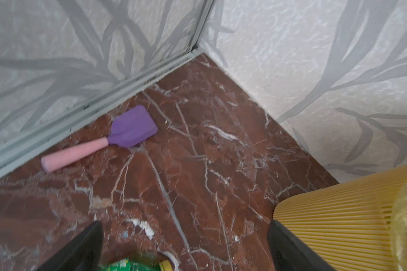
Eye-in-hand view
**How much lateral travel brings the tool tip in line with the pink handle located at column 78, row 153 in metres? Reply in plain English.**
Estimate: 0.183m left.

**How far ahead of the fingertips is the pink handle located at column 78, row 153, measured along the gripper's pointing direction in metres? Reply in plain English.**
0.188m more.

